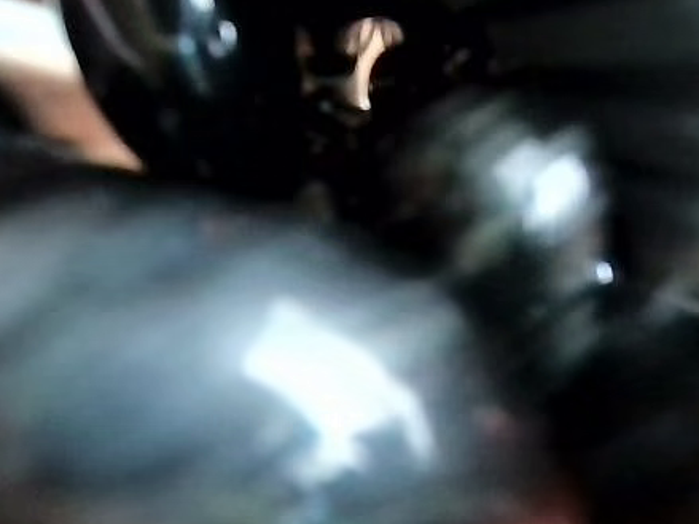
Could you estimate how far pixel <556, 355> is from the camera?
Roughly 6.7 centimeters.

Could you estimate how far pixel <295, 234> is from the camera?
Roughly 6.4 centimeters.

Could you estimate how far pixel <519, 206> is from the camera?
Roughly 6.3 centimeters.

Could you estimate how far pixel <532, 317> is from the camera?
Roughly 6.6 centimeters.

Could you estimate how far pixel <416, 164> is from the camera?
Roughly 6.9 centimeters.

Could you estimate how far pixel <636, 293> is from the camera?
Roughly 7.3 centimeters.

